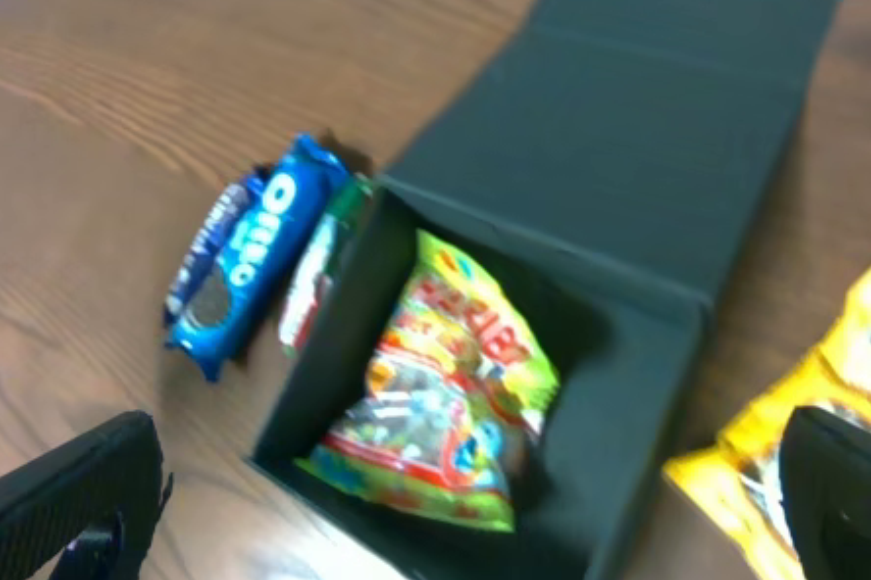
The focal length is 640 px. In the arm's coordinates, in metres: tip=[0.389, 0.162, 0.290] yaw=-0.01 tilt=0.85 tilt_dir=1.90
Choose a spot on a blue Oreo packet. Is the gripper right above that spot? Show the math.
Blue Oreo packet: pixel (234, 281)
Going straight down, the gripper lands at: (637, 464)
Error right in the picture ≈ -0.273 m
Error up in the picture ≈ 0.121 m
Picture right, in the arm's axes = (cos(yaw), sin(yaw)) = (cos(-0.01), sin(-0.01)) = (1.000, -0.010)
Picture up, in the arm's axes = (-sin(yaw), cos(yaw)) = (0.010, 1.000)
Move = error right × picture right + error up × picture up = -0.273 × (1.000, -0.010) + 0.121 × (0.010, 1.000) = (-0.272, 0.124) m
New position = tip + move = (0.389, 0.162) + (-0.272, 0.124) = (0.117, 0.286) m
Distance to move = √((-0.272)² + 0.124²) = 0.299 m
Lined up (within 0.02 m)? 0.299 ≥ 0.02, so no
